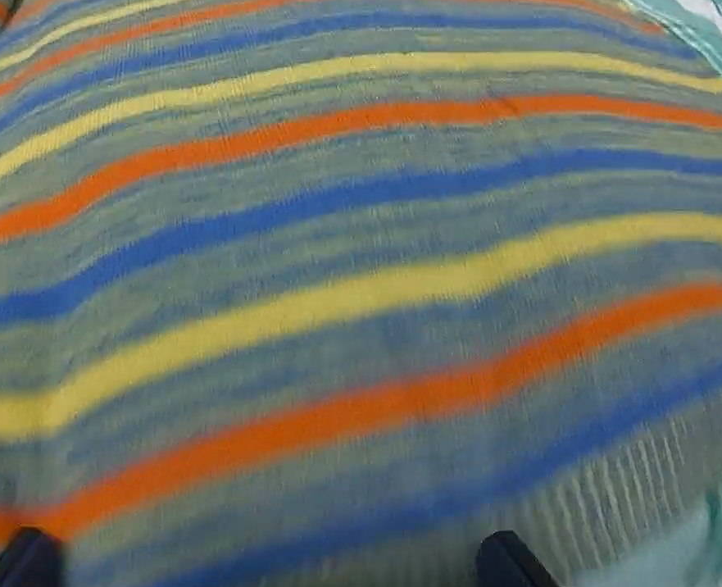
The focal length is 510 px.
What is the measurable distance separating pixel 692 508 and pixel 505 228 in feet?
0.307

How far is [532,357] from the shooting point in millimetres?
116

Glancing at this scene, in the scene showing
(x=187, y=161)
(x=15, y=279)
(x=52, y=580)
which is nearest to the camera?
(x=52, y=580)

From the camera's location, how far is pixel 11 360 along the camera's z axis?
9.4cm

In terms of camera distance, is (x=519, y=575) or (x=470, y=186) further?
(x=470, y=186)

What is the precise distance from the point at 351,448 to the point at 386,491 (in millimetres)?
12

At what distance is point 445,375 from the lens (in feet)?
0.362

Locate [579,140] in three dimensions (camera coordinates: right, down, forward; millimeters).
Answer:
(74, -53, 154)

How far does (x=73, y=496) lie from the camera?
86 mm

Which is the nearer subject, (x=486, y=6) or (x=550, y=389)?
(x=550, y=389)

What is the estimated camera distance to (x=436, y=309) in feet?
0.378

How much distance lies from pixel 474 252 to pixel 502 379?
0.103 ft

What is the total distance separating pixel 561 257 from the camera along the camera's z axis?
12.7cm

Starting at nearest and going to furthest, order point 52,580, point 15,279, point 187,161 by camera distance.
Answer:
point 52,580 < point 15,279 < point 187,161

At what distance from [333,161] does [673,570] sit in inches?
5.78

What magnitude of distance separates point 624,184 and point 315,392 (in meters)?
0.121

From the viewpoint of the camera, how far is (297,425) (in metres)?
0.100

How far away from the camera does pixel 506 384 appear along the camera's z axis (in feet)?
0.369

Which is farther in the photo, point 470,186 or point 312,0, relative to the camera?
point 312,0

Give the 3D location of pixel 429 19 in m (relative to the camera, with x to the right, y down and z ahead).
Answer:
(0.032, -0.112, 0.184)

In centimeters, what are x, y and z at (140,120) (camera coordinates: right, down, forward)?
(-6.2, -5.4, 13.4)

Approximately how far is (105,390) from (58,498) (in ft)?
0.085

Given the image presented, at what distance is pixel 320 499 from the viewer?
0.095 metres
